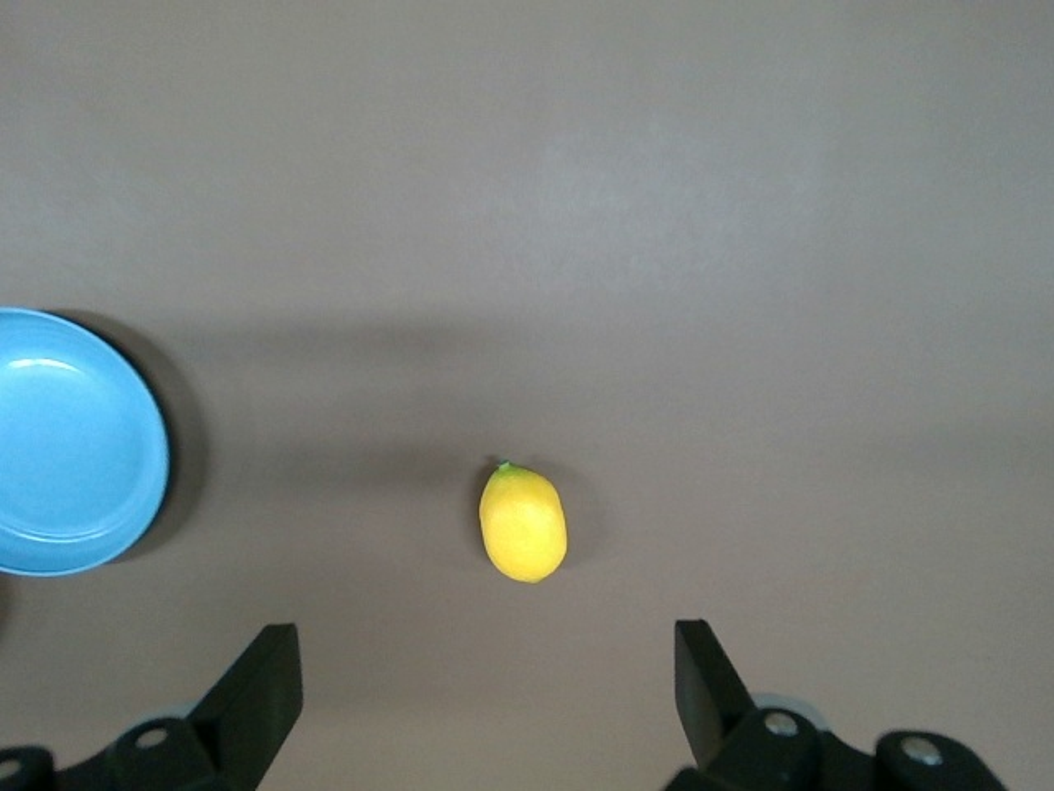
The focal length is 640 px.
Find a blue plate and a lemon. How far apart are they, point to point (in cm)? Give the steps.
Blue plate: pixel (83, 427), depth ≈ 47.0 cm
Lemon: pixel (521, 511), depth ≈ 43.9 cm
Gap in the image plane ≈ 33.1 cm
Depth gap = 47.0 - 43.9 = 3.1 cm
Total distance = √(gap in the image plane² + depth gap²) = √(33.1² + 3.1²) = 33.2 cm
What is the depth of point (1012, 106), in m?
0.442
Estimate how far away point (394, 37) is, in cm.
43.0
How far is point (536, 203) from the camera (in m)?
0.451
